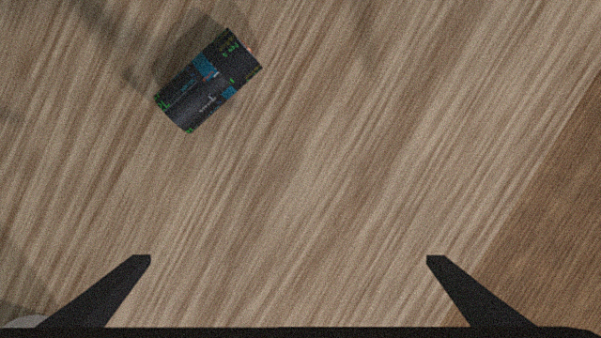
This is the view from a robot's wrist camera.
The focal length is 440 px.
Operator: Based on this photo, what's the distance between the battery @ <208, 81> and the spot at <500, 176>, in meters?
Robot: 0.181 m
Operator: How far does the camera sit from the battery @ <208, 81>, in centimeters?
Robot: 21.0 cm
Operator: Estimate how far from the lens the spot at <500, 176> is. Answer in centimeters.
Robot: 26.9 cm
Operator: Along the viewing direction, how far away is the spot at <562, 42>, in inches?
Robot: 10.0 in
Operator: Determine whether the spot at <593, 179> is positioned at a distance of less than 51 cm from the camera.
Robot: no
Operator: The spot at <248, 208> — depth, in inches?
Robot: 10.0 in
